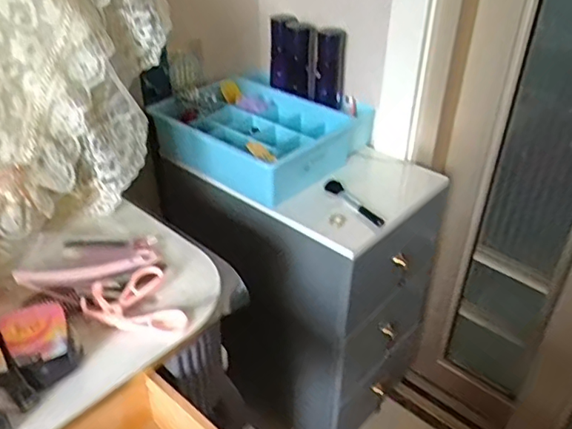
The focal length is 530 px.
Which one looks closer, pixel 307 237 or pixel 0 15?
pixel 0 15

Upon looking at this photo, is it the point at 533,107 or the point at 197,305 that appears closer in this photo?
the point at 197,305

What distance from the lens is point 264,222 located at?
803 mm

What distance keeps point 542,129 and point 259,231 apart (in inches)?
27.41

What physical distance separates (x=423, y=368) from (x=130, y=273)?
86.3cm

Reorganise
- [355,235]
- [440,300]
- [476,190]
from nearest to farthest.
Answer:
[355,235]
[476,190]
[440,300]

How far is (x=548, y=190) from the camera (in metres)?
1.05

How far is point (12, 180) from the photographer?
572 millimetres

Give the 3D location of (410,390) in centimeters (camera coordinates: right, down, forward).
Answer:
(28.7, 40.6, 122.6)

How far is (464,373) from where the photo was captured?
3.816ft

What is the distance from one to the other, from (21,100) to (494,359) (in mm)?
991

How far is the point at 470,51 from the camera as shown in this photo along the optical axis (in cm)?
90.0

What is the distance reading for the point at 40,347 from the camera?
446mm

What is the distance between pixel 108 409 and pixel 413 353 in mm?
790

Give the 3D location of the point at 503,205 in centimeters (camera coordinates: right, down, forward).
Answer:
(43.0, -1.7, 105.5)

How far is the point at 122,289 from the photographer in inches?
21.12

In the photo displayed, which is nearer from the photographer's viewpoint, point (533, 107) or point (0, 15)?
point (0, 15)

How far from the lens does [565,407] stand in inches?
37.29

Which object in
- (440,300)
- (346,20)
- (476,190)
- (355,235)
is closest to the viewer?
(355,235)

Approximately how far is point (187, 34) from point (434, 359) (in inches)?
35.98

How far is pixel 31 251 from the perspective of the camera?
581mm

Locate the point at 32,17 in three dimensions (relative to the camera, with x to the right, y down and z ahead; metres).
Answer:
(-0.268, -0.209, 0.564)

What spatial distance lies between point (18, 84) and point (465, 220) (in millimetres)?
823
